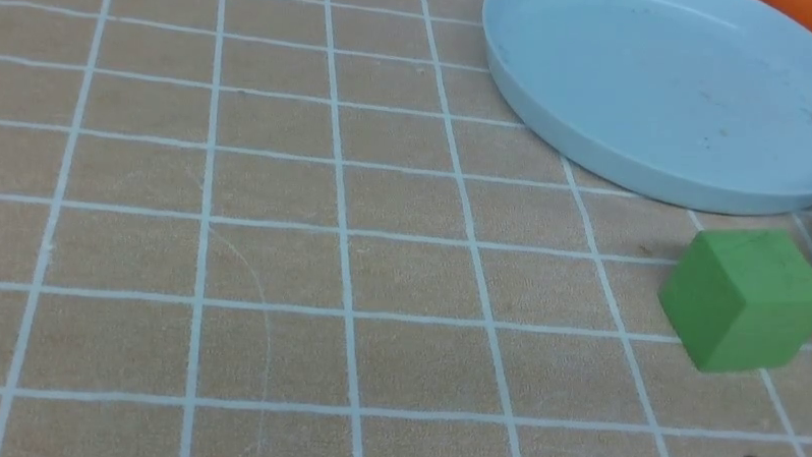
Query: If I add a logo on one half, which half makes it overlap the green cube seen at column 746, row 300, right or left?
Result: Right.
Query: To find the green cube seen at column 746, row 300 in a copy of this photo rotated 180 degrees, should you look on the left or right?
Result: Left.
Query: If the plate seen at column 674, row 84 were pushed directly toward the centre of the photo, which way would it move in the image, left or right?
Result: Left.
